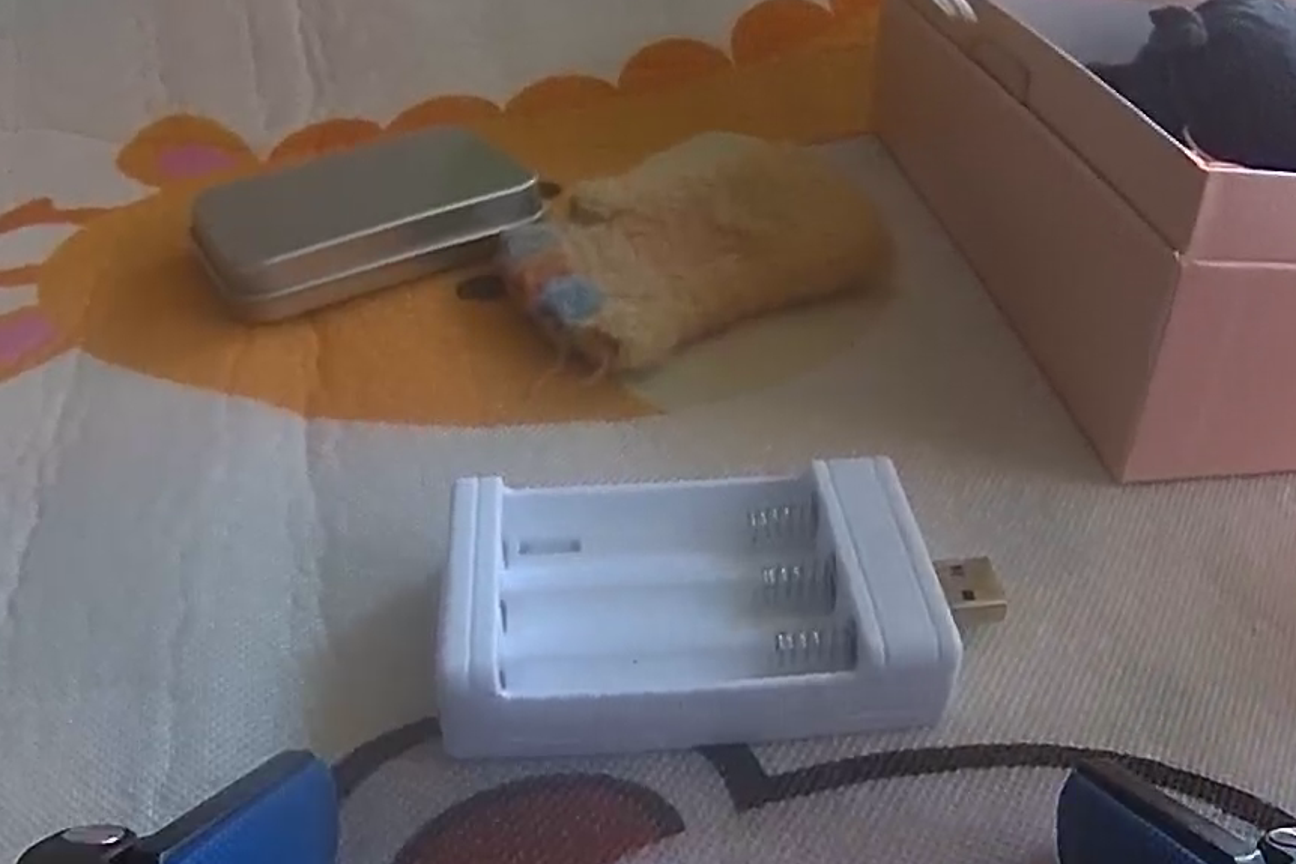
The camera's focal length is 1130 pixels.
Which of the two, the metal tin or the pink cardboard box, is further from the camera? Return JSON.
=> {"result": "metal tin"}
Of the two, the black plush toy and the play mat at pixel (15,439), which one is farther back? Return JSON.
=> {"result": "black plush toy"}
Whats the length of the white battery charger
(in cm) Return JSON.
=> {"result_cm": 7.6}
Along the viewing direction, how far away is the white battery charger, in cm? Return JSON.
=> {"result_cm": 17.6}
